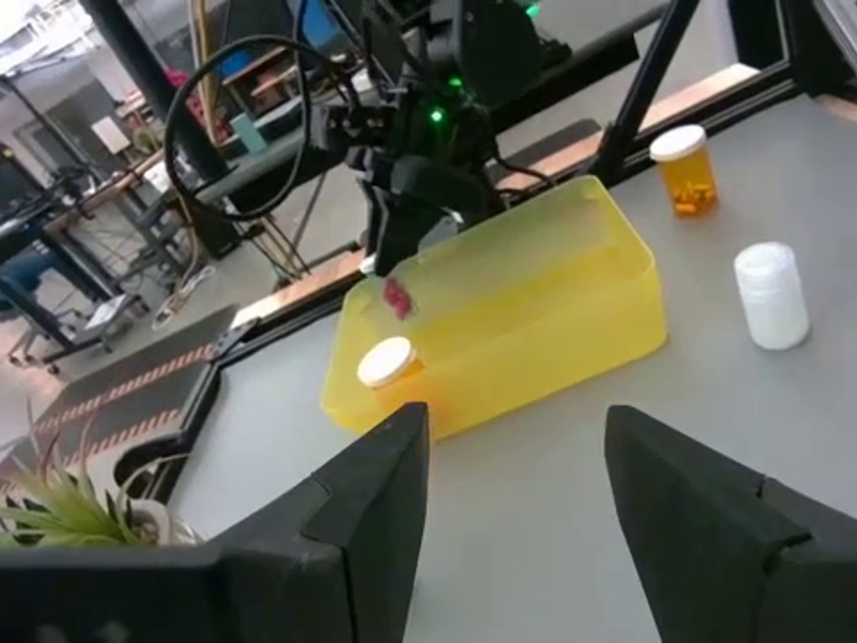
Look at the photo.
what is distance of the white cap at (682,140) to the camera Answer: 0.48 metres
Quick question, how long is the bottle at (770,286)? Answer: 0.07 metres
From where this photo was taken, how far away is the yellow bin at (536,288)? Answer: 0.52 metres
